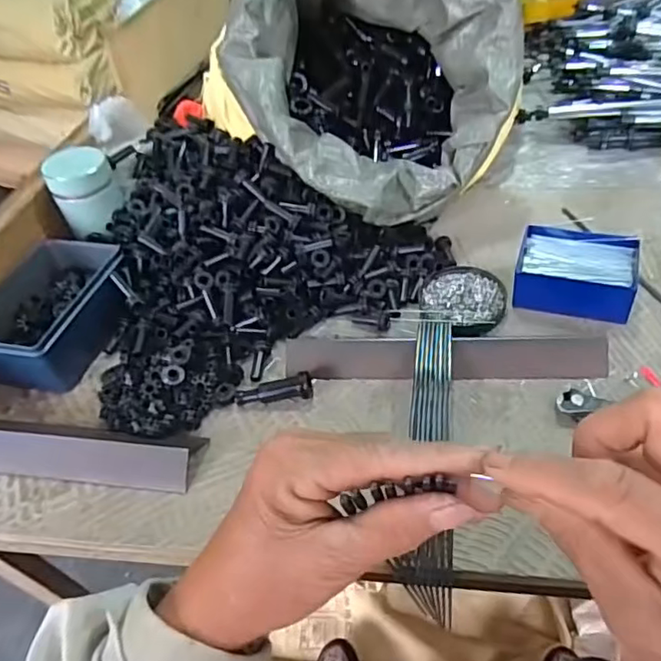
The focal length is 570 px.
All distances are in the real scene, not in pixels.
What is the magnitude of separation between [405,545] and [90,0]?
8.480 ft

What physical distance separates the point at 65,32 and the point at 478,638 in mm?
2332

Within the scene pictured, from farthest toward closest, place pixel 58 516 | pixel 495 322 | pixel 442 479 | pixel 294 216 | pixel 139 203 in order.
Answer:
pixel 139 203, pixel 294 216, pixel 495 322, pixel 58 516, pixel 442 479

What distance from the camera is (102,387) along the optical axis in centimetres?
55.0

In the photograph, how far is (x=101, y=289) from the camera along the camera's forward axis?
0.586m

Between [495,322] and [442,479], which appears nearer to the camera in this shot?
[442,479]

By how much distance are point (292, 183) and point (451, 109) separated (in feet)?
0.674

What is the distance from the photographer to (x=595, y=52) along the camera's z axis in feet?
2.486

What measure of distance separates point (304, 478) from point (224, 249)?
0.415 meters

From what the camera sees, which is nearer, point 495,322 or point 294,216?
point 495,322

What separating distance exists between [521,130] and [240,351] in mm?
527

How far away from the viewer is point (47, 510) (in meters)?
0.482

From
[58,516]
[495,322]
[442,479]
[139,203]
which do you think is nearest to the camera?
[442,479]

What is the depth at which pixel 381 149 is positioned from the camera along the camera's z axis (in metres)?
0.666

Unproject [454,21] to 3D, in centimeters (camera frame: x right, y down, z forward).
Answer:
(13.5, -33.2, 60.3)

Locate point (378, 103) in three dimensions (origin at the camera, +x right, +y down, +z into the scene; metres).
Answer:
(0.061, -0.277, 0.696)

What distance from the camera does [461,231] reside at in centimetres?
64.8

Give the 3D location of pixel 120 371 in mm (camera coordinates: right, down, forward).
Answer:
(-188, 37, 545)

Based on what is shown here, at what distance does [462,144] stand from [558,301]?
0.193m

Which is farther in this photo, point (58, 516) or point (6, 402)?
point (6, 402)

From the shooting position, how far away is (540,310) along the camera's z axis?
0.542m

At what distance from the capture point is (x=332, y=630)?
101.8cm

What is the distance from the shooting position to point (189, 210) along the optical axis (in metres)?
0.613
